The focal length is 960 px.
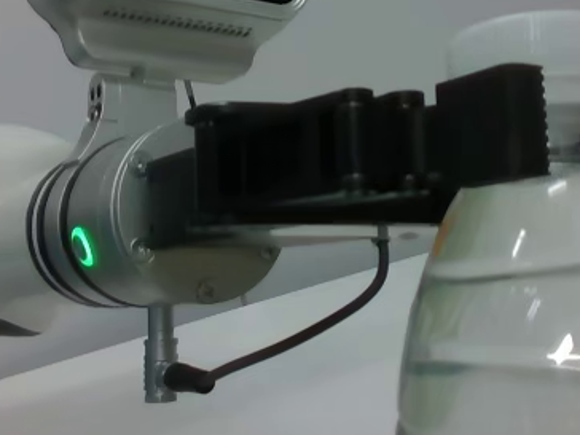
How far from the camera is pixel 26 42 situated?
28.53 inches

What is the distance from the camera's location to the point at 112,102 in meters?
0.306

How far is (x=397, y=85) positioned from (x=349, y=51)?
0.048 m

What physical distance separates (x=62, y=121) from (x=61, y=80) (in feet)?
0.106

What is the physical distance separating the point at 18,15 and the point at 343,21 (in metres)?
0.246

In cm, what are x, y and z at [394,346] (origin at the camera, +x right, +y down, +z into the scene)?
(7.0, 8.6, 65.3)

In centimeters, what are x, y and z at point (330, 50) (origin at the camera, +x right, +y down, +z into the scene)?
(3.2, -13.3, 75.6)

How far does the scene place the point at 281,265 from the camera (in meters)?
0.813

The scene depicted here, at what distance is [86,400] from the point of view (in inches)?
26.83

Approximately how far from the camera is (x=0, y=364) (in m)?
0.786

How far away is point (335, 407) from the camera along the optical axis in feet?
1.954

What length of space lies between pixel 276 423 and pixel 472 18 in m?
0.361

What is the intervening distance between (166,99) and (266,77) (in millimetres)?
444

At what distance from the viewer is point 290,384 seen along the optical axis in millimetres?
636

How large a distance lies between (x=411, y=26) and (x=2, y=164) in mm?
442

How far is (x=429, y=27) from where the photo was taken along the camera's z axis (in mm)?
758

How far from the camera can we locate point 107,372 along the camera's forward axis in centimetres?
71.8

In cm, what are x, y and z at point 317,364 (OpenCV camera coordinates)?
(1.9, 9.8, 65.5)
